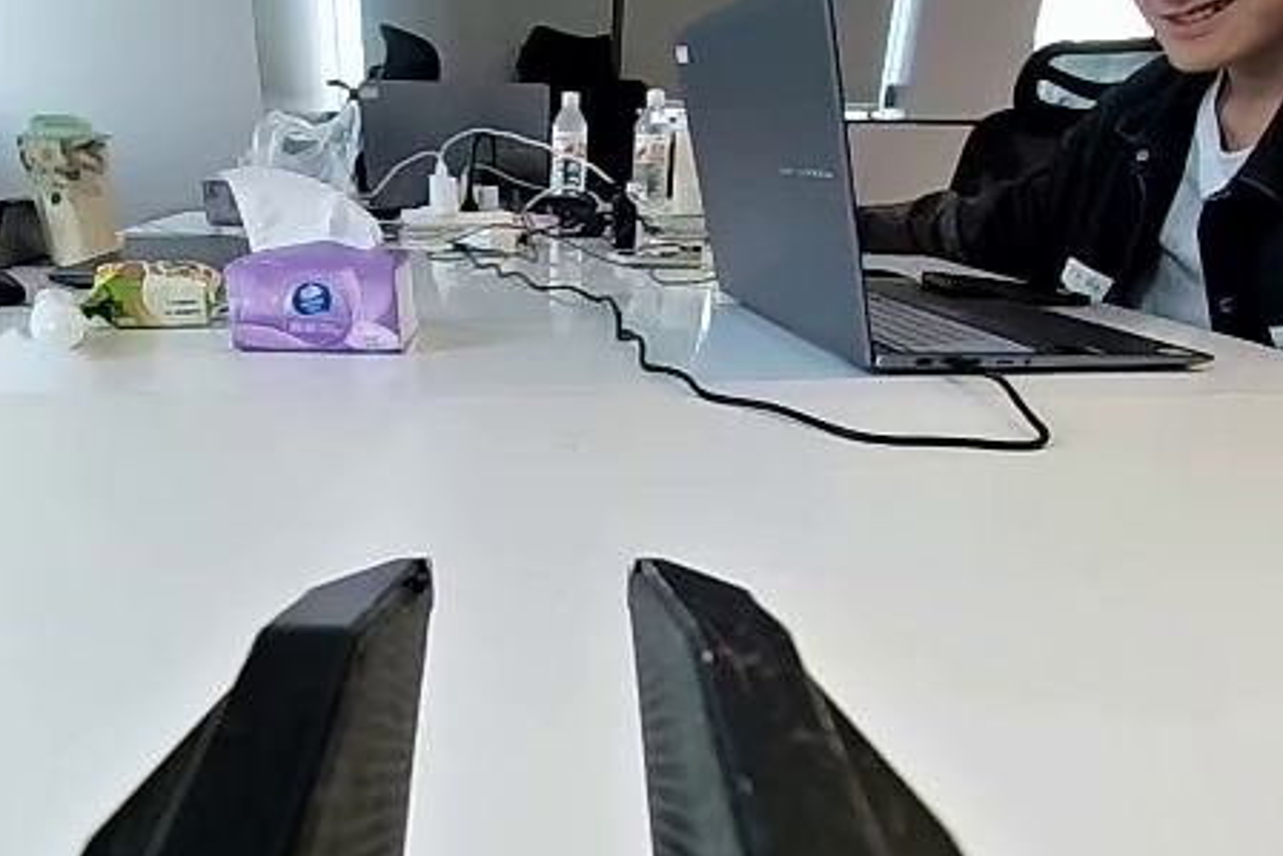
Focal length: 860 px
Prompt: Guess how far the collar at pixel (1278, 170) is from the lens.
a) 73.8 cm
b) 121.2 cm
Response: a) 73.8 cm

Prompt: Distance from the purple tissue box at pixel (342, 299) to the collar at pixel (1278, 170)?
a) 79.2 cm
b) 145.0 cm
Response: a) 79.2 cm

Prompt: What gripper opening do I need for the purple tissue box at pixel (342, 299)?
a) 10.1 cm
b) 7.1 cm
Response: b) 7.1 cm

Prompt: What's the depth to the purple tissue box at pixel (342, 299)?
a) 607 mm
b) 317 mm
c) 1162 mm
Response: a) 607 mm

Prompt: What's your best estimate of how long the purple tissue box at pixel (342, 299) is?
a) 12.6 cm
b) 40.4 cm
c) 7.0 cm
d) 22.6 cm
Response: a) 12.6 cm

